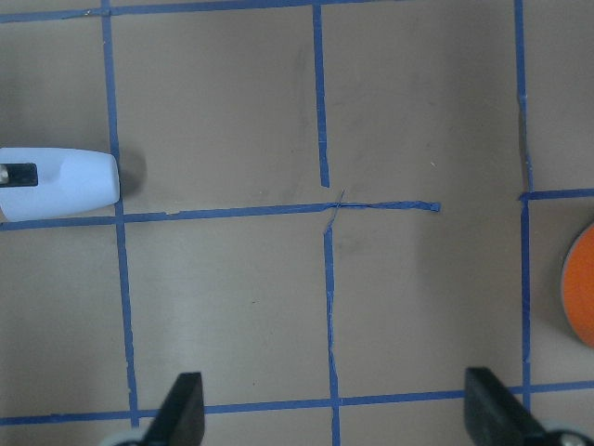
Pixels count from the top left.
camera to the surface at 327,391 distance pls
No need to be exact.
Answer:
Maybe 53 cm.
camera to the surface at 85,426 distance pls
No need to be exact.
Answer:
Maybe 52 cm.
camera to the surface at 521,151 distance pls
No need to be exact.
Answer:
Maybe 51 cm.
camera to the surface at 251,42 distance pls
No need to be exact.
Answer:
Maybe 49 cm.
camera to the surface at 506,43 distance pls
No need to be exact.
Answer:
Maybe 50 cm.
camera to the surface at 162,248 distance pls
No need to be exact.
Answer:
Maybe 51 cm.
